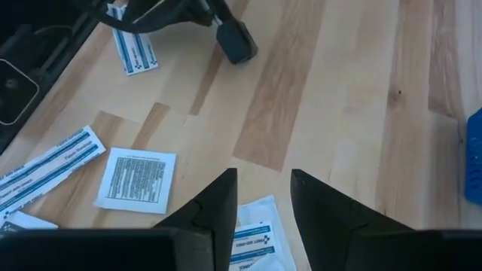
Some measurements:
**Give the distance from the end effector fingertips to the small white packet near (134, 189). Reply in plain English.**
The separation between the fingertips and the small white packet near (134, 189) measures 133 mm.

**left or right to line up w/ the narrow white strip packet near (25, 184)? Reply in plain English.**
With respect to the fingers, the narrow white strip packet near (25, 184) is located on the left.

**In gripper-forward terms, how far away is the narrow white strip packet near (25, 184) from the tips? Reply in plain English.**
The forward distance from the fingertips along the gripper's axis to the narrow white strip packet near (25, 184) is 70 mm.

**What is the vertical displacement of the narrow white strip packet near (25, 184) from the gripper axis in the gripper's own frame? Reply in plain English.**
Seen from the wrist camera, the narrow white strip packet near (25, 184) sits off the gripper axis vertically, at 46 mm down.

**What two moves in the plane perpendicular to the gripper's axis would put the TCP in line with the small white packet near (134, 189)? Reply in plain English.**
To center the small white packet near (134, 189) on the tool axis, the gripper moves 97 mm left and 53 mm down.

